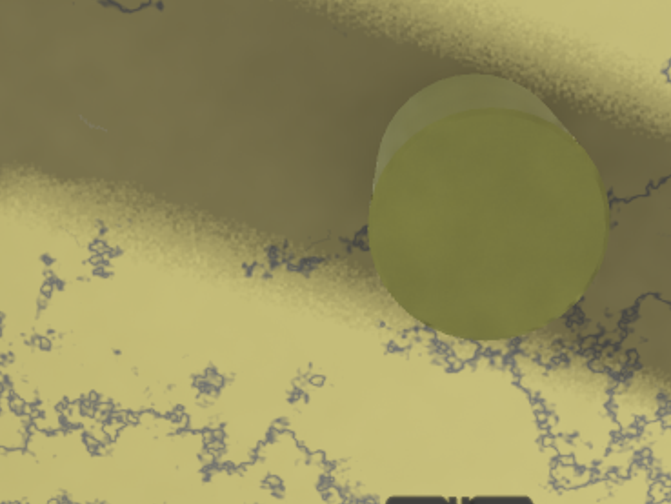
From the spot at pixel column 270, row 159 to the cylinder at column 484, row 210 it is 8.2 centimeters.
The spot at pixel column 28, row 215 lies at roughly 28.4 centimeters from the camera.
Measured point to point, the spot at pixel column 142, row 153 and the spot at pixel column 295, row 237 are 4.8 centimeters apart.
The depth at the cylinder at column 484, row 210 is 21.1 centimeters.
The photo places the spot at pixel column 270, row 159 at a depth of 27.4 centimeters.
